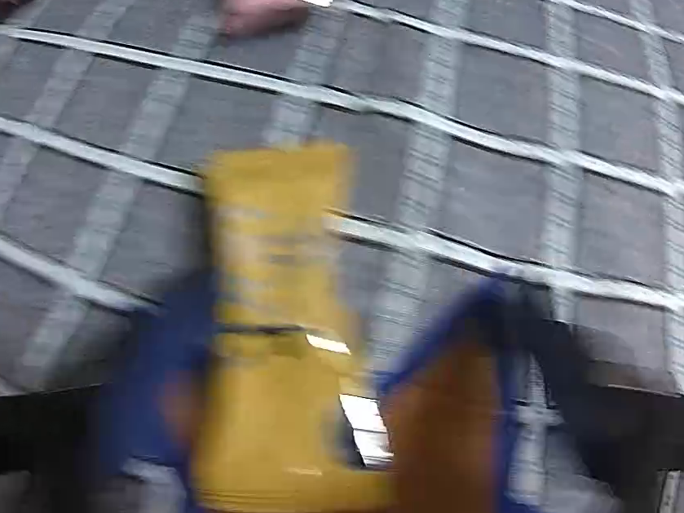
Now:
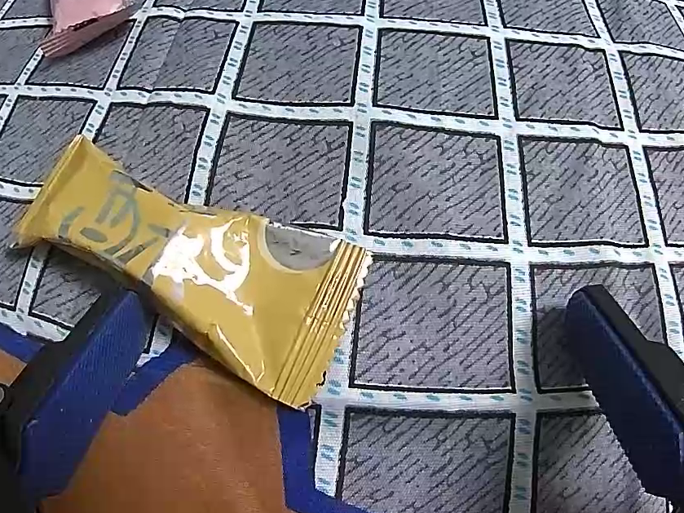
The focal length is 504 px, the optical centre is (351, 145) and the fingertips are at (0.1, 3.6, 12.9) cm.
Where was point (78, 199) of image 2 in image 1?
[318, 210]
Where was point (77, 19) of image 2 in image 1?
out of view
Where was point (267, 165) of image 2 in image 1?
[485, 195]
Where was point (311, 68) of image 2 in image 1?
[507, 99]
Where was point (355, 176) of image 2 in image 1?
[562, 217]
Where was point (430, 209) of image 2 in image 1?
[621, 256]
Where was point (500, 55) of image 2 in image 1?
[666, 115]
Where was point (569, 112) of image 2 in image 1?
out of view
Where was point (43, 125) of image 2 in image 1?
[233, 114]
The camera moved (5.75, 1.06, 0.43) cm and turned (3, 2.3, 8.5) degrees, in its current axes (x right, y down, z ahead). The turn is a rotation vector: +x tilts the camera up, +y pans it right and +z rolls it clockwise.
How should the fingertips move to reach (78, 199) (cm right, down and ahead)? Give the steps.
Match in image 1: (318, 210)
Lens distortion: too large to triangulate
Depth ≈ 11.5 cm
Right of the camera ≈ -7.0 cm
Down from the camera ≈ 1.4 cm
Offset = (right, down, depth) - fingertips = (-7.0, 1.4, 11.5) - (0.1, 3.6, 12.9) = (-7.1, -2.2, -1.4) cm
Between the fingers? no
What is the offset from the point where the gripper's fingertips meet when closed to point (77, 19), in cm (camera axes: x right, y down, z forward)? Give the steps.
Match in image 1: out of view, so can't triangulate
Depth ≈ 15.6 cm
Right of the camera ≈ -9.7 cm
Down from the camera ≈ -4.4 cm
Offset = (right, down, depth) - fingertips = (-9.7, -4.4, 15.6) - (0.1, 3.6, 12.9) = (-9.8, -8.0, 2.7) cm
Between the fingers? no
